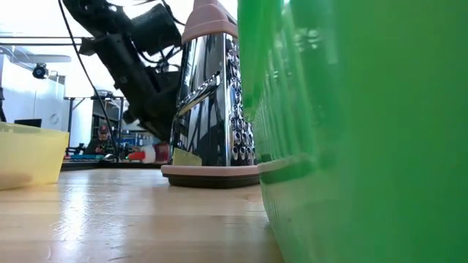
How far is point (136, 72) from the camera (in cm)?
37.3
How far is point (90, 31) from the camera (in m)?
0.38
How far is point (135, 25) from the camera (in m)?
0.36
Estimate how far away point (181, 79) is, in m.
0.42
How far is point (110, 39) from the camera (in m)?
0.36
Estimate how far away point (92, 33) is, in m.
0.39
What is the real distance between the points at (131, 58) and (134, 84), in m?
0.04
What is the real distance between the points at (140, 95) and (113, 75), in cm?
5.1
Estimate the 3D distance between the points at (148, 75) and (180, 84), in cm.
7.6
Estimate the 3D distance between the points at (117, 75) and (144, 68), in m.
0.04
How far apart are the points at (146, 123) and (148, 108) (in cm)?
5.9
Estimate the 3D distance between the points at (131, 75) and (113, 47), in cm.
4.6
